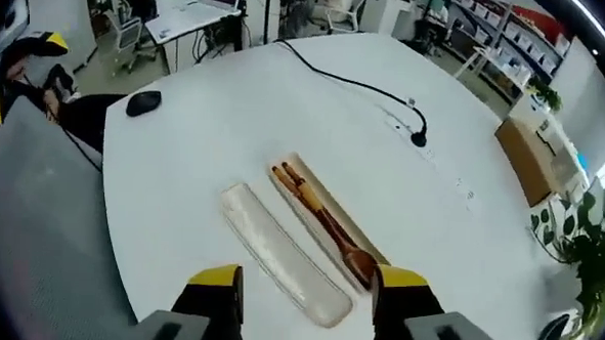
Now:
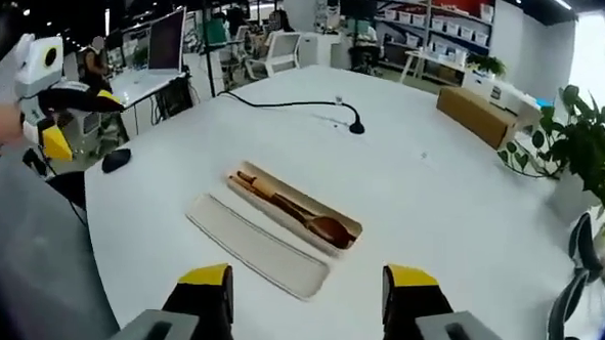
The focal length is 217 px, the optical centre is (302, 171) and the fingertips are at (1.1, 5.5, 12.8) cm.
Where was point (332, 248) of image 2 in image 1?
[360, 287]
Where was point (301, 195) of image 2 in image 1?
[346, 216]
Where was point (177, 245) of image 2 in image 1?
[203, 240]
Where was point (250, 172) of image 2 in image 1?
[298, 170]
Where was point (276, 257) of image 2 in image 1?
[307, 281]
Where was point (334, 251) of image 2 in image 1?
[361, 290]
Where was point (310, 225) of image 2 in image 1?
[349, 258]
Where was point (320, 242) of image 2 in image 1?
[352, 277]
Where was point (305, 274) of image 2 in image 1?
[330, 305]
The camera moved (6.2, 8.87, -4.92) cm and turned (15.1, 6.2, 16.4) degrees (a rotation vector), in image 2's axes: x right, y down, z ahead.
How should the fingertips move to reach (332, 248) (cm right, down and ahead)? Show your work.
Match in image 1: (360, 287)
Lens distortion: too large to triangulate
Estimated depth ≈ 24.8 cm
Right of the camera ≈ 3.5 cm
Down from the camera ≈ 9.2 cm
Offset = (right, down, depth) - fingertips = (3.5, 9.2, 24.8) - (1.1, 5.5, 12.8) = (2.4, 3.7, 12.0) cm
Between the fingers? no
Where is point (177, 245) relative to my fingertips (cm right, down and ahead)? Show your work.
Match in image 1: (203, 240)
Lens distortion: large, but it has little effect on this depth
Without the rotation = (203, 240) rotated by (-15.1, -6.2, -16.4) degrees = (193, 353)
Shift in y = 353 - 245 = 108 px
Pixels from centre = 353 - 171 = 182 px
Depth = (focal length * move down - pixels from centre * move ahead) / shift = (217 * 8.87 - 182 * (-4.92)) / 108 = (1924.79 - (-895.44)) / 108 = 2820.23 / 108 = 26.1 cm
Right of the camera ≈ -18.0 cm
Down from the camera ≈ 10.6 cm
Offset = (right, down, depth) - fingertips = (-18.0, 10.6, 26.1) - (1.1, 5.5, 12.8) = (-19.1, 5.1, 13.3) cm
Between the fingers? no
